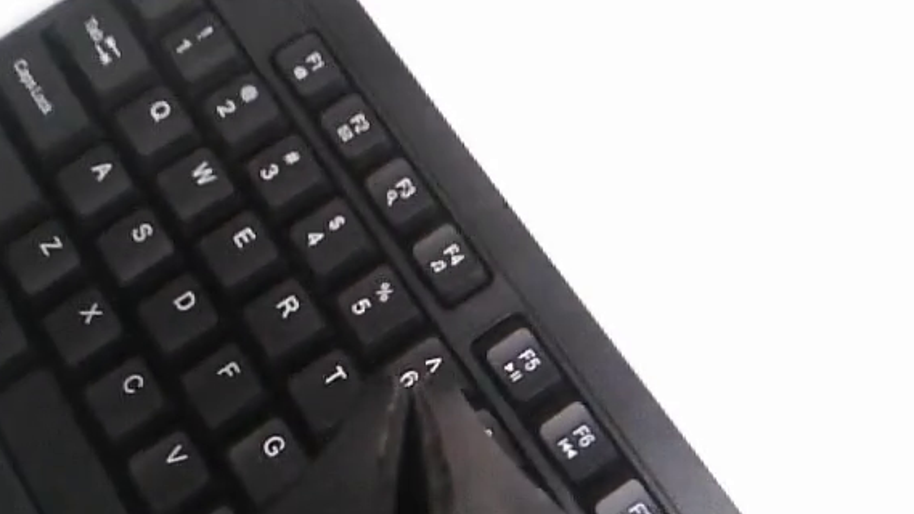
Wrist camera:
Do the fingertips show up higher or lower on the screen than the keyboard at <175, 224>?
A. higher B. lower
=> B. lower
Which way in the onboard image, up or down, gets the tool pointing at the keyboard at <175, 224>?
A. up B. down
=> A. up
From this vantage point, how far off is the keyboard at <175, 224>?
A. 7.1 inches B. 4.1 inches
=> A. 7.1 inches
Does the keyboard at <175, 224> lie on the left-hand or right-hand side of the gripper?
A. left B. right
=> A. left
